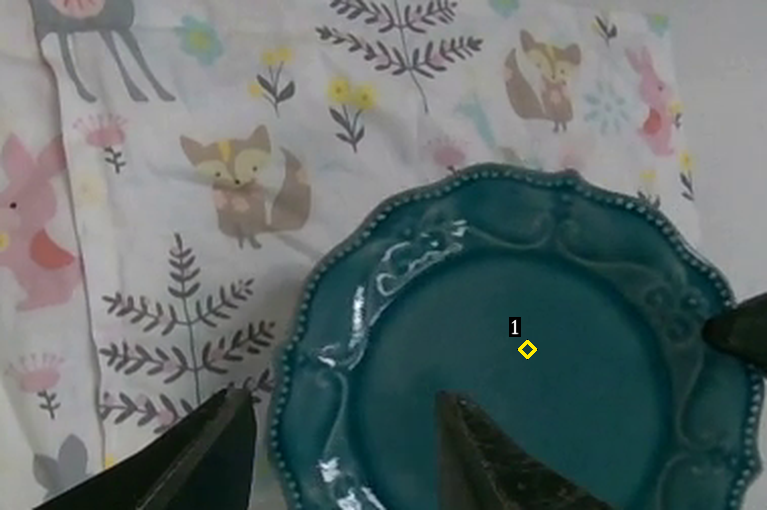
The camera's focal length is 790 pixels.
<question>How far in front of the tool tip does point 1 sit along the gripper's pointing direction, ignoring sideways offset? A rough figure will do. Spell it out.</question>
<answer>twelve centimetres</answer>
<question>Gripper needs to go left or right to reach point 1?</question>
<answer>right</answer>
